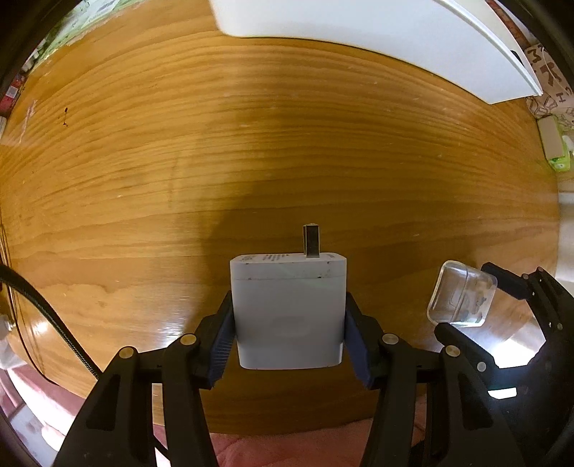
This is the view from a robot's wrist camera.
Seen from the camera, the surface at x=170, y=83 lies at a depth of 128 mm.
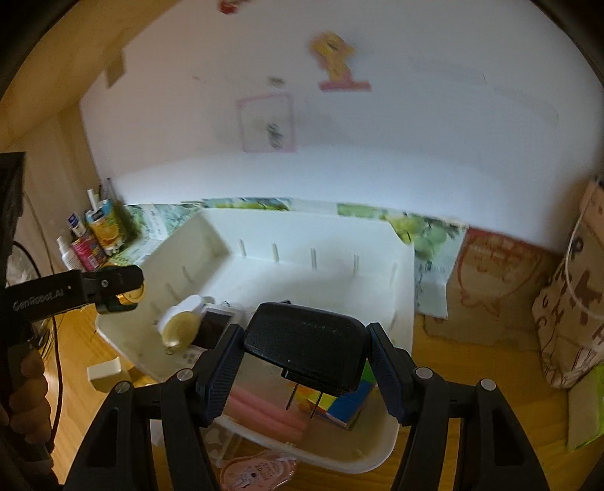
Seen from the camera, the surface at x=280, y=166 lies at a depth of 267 mm.
